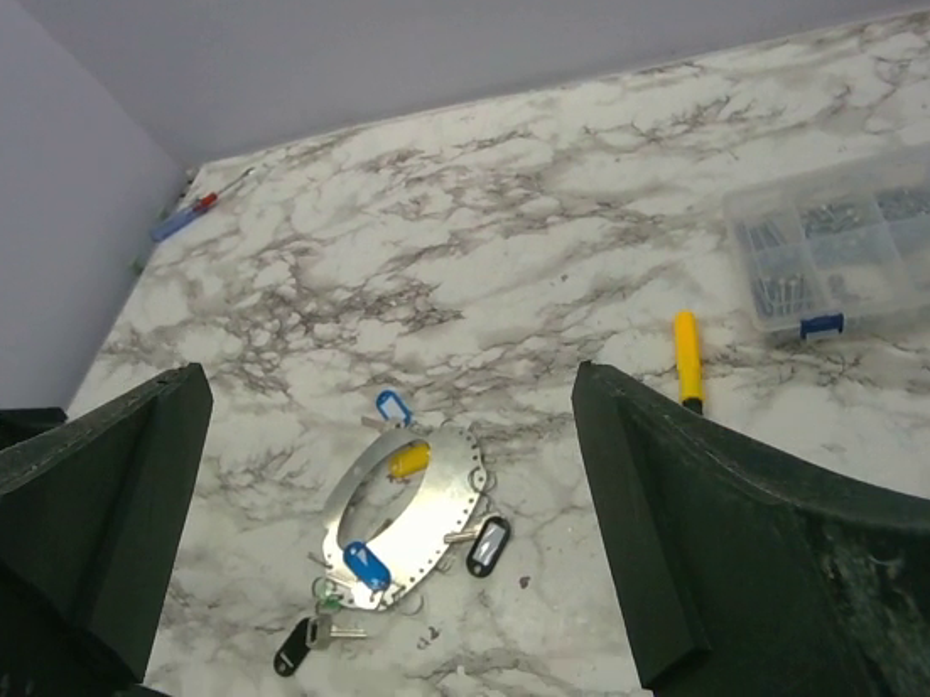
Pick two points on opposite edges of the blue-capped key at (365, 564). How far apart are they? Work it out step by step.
Real span ≈ 4.8 cm
Opposite edges: (347, 545), (387, 588)
Span in the image = √((387 - 347)² + (588 - 545)²) = 59 px
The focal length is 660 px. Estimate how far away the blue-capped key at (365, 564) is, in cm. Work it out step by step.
Distance = focal length × real span / span in the image = 660 × 4.8 / 59 = 53.7 cm
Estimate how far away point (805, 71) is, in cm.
64.2
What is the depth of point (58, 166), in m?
0.94
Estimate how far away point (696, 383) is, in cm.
49.8
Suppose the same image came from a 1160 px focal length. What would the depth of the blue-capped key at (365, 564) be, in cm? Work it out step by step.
Distance = focal length × real span / span in the image = 1160 × 4.8 / 59 = 94.4 cm
